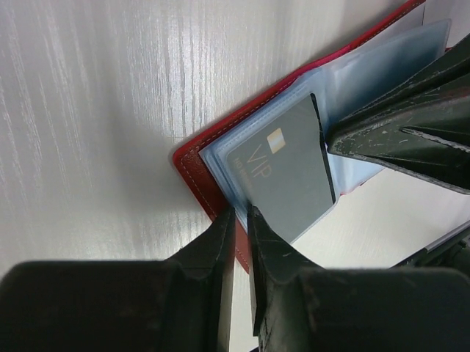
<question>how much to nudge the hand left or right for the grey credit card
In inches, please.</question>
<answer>0.8 inches right</answer>
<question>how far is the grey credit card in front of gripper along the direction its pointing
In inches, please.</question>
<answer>Approx. 0.8 inches</answer>
